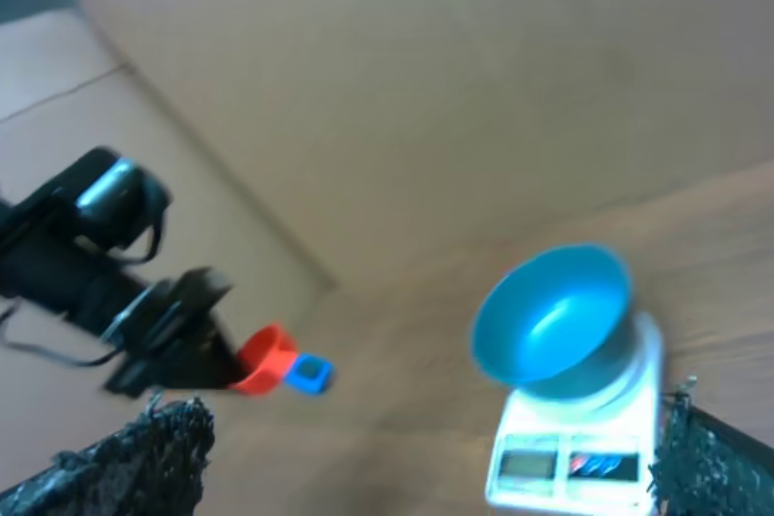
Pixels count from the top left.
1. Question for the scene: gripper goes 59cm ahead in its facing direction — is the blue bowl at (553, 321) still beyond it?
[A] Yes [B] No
[B]
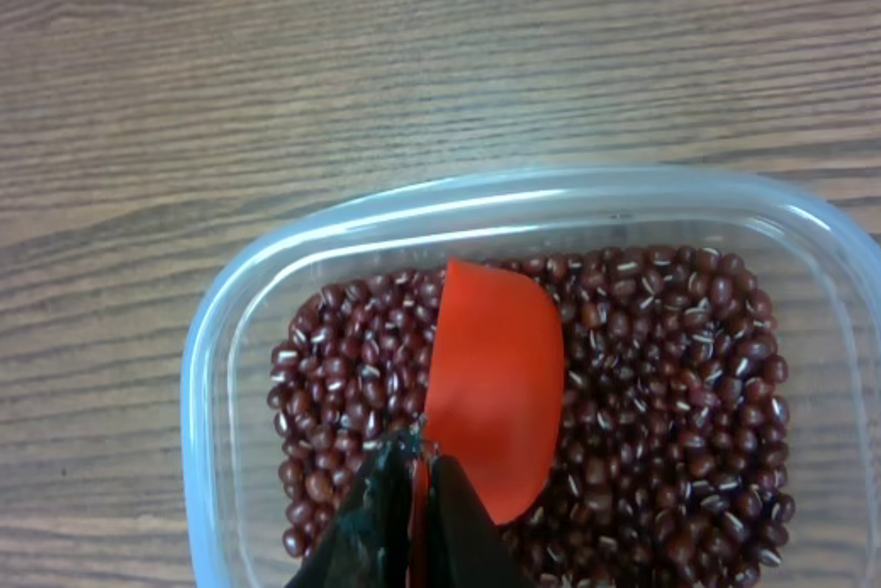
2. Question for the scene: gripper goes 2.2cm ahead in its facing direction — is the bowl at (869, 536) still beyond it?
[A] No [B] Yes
[B]
